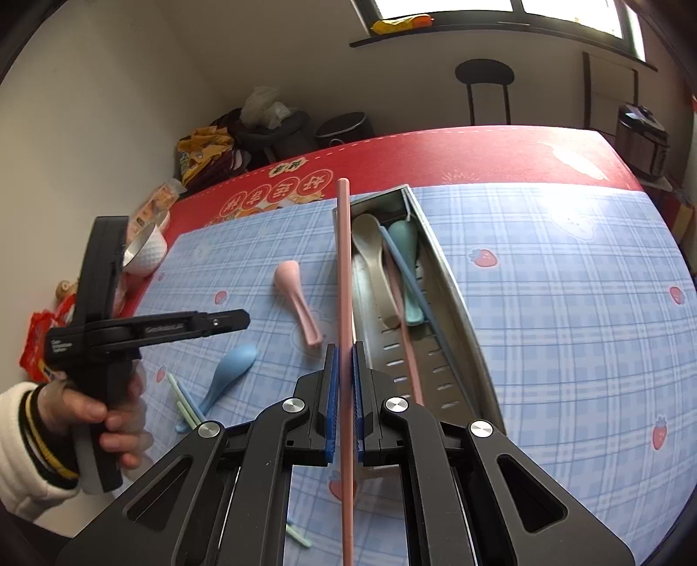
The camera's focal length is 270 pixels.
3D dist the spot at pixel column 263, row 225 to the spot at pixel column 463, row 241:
32.1 cm.
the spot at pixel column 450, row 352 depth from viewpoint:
20.8 cm.
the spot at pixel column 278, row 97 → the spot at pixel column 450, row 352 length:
122.6 cm.
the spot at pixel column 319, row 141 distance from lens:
101.2 cm.
